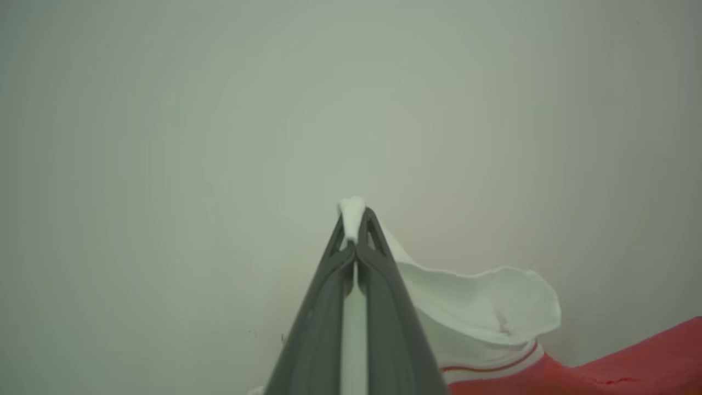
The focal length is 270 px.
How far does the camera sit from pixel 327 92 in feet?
1.142

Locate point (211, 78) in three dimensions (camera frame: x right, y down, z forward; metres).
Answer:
(-0.164, -0.154, 0.307)

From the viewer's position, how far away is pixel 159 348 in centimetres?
21.0

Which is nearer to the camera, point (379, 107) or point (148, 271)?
point (148, 271)

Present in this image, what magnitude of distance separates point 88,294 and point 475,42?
1.722 ft

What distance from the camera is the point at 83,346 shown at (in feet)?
0.625

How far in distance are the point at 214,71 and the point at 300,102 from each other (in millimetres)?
105

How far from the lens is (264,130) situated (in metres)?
0.327

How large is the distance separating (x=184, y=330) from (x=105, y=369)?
0.063 metres

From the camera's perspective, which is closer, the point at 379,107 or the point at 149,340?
the point at 149,340

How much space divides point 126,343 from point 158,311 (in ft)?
0.109

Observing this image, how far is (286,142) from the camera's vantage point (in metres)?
0.337

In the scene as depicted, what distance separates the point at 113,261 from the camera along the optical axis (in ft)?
0.635

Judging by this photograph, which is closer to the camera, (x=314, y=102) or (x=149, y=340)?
(x=149, y=340)

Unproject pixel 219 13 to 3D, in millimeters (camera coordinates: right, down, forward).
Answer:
(-155, -229, 303)

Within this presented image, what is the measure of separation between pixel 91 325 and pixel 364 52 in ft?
1.320

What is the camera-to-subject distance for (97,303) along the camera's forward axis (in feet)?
0.629

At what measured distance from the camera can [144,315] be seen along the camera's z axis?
20.4 centimetres

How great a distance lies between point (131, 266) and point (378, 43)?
1.221 feet

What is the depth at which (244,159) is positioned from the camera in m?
0.317

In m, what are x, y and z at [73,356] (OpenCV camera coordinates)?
(-0.211, 0.113, 0.189)
